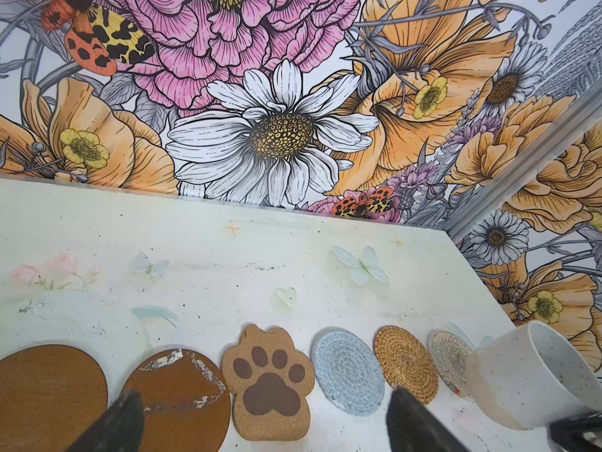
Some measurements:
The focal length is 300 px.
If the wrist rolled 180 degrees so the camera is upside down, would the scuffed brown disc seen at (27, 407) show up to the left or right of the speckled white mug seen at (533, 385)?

right

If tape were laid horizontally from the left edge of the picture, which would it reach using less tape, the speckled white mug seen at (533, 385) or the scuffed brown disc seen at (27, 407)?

the scuffed brown disc

